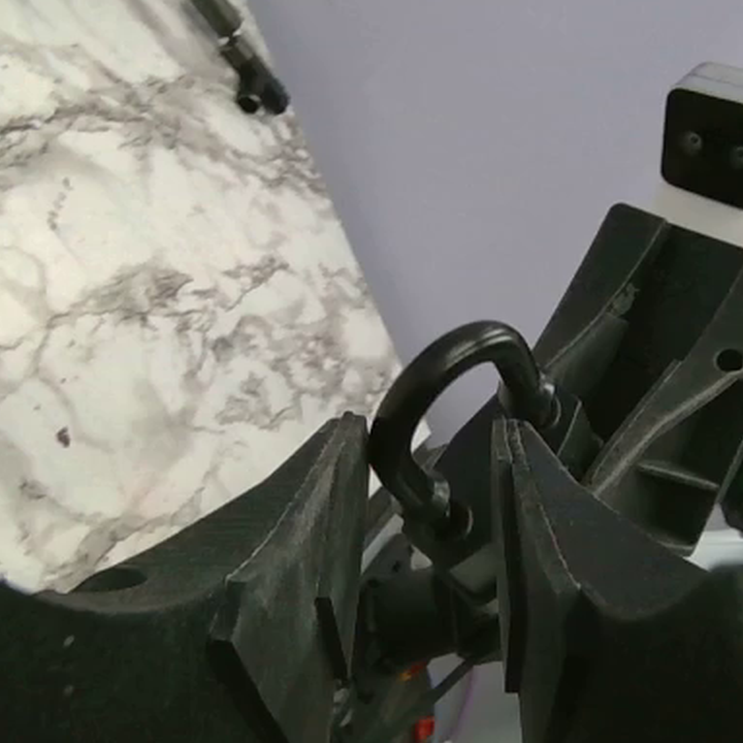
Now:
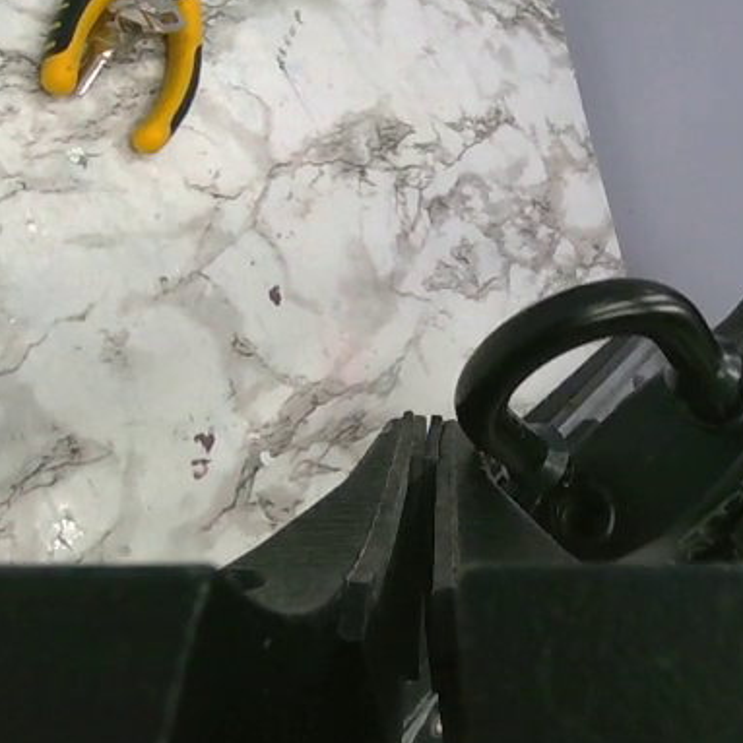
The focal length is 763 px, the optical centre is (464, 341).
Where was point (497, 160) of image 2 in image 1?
[276, 301]
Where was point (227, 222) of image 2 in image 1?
[7, 370]
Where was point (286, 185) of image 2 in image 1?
[66, 333]
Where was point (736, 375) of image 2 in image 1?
moved
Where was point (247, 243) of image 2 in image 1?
[29, 390]
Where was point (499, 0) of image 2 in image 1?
[262, 164]
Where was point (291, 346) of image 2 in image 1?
[84, 485]
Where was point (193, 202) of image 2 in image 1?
out of view
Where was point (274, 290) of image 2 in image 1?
[62, 432]
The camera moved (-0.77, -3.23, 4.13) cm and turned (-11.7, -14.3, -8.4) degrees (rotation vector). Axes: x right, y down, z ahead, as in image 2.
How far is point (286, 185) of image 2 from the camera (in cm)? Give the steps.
Same point in image 1: (66, 333)
Lens distortion: small
With the camera's turn undone = (66, 333) rotated by (11.7, 14.3, 8.4) degrees = (293, 141)
Parallax in y = 141 - 185 = -44 px
Pixels from centre = 141 - 341 = -200 px
Depth = (focal length × move down - pixels from centre × move ahead) / parallax = (763 × (-3.23) - (-200) × 4.13) / (-44) = (-2464.49 - (-826)) / (-44) = -1638.49 / (-44) = 37.2 cm
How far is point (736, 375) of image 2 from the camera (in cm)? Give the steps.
Same point in image 1: it moved, so can't triangulate
Depth ≈ 13.4 cm
